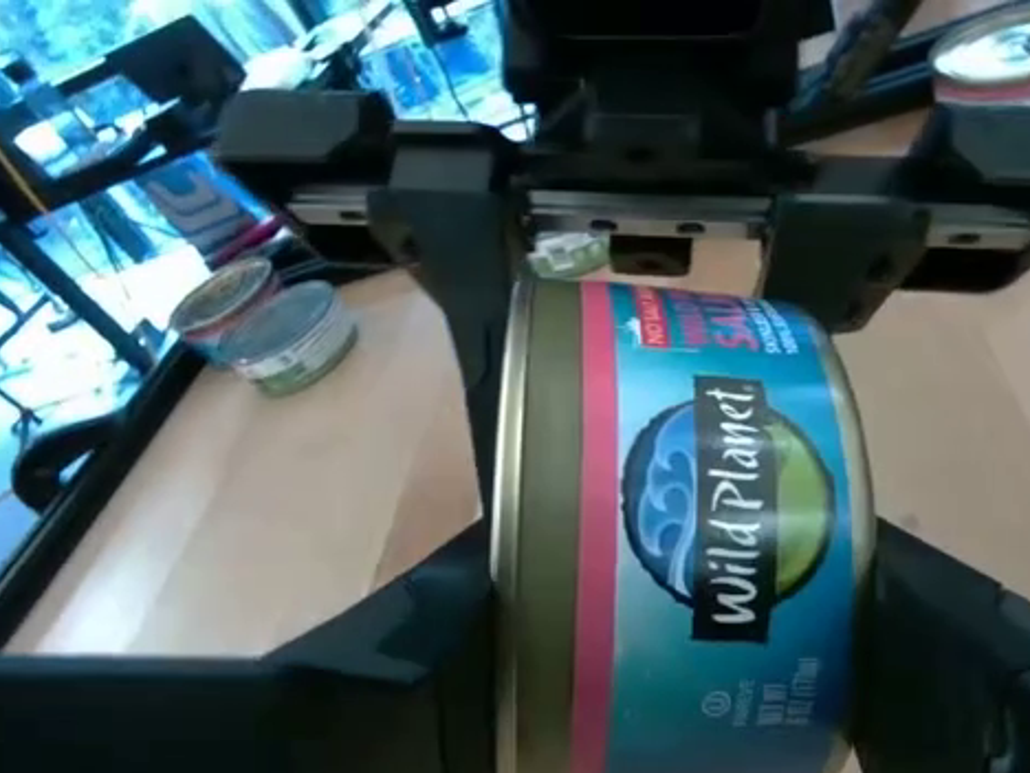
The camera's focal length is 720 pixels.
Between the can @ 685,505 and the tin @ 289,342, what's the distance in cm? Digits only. 43.0
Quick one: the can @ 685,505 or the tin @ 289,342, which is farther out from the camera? tin
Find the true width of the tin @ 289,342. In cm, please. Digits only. 7.8
